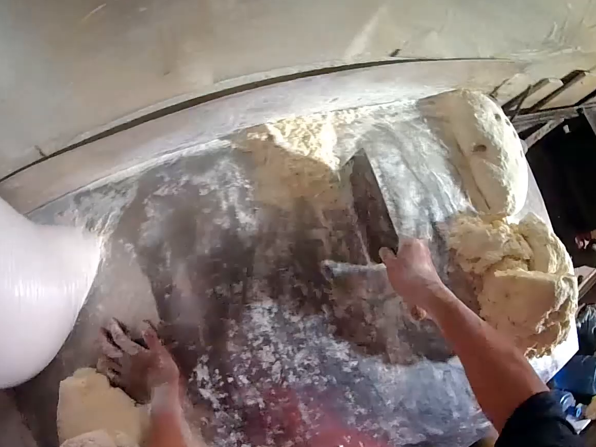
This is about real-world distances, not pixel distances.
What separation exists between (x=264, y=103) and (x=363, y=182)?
0.682ft

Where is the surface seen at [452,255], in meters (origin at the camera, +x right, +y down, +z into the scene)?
(0.308, 0.062, 0.580)

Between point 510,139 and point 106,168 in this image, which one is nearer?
point 106,168

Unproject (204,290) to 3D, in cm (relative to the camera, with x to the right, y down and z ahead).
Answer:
(-15.9, 11.2, 51.1)

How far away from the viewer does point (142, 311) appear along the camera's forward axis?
487 millimetres

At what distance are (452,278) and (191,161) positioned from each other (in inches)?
22.29

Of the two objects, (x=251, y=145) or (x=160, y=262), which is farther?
(x=251, y=145)

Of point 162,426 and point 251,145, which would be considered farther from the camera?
point 251,145

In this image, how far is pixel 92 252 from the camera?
0.47 metres

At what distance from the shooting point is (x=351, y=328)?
1.746 ft

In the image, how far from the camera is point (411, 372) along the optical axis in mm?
523

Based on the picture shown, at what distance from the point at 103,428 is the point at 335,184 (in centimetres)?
56.8

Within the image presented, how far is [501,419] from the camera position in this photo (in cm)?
27.8

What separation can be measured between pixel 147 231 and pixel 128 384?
266mm

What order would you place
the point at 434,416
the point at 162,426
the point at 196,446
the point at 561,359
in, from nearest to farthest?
the point at 162,426 < the point at 196,446 < the point at 434,416 < the point at 561,359

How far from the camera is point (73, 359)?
43.6 centimetres

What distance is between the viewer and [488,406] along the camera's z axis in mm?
295

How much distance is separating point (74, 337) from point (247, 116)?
19.86 inches

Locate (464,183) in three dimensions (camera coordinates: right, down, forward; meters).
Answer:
(0.365, -0.092, 0.629)

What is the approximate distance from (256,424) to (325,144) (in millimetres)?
534

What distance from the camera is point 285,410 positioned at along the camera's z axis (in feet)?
1.58

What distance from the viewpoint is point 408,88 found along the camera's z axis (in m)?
0.59

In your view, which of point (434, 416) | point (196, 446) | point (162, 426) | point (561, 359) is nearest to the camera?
point (162, 426)
